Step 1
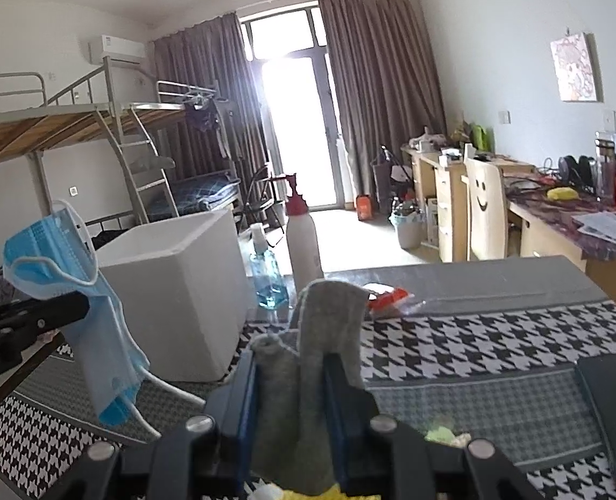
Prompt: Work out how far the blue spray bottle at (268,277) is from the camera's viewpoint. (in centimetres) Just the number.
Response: 45.8

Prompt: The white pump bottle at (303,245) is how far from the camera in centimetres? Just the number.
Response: 38.3

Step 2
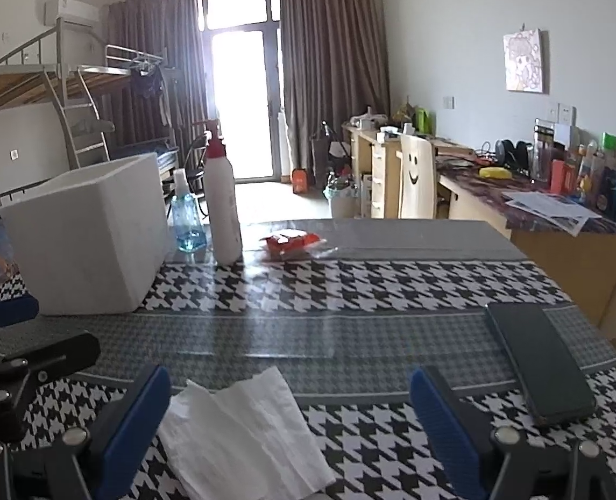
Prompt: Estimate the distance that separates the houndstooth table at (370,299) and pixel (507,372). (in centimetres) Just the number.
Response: 16.3

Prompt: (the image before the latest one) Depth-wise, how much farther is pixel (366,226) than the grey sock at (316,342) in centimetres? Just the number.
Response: 301.6

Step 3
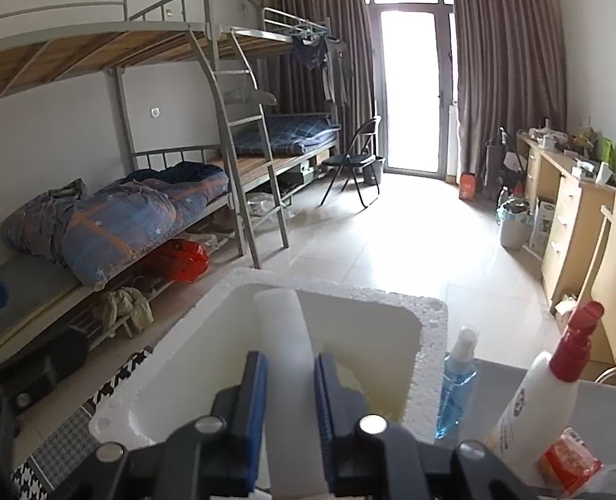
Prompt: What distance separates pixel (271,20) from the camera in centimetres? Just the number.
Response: 204.0

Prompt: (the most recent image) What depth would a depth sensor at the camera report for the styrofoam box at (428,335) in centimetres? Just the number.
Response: 18.4

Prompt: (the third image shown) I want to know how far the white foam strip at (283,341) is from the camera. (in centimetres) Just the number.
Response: 12.4

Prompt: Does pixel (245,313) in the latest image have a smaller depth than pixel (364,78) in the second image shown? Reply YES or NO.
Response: YES

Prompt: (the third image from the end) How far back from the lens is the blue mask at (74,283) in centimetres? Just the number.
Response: 15.7

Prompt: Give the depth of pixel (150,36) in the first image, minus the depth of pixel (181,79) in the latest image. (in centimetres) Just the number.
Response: 79.6

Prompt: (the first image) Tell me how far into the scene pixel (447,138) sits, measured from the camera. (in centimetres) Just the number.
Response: 255.1

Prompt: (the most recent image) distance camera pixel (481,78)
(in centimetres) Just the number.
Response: 250.2

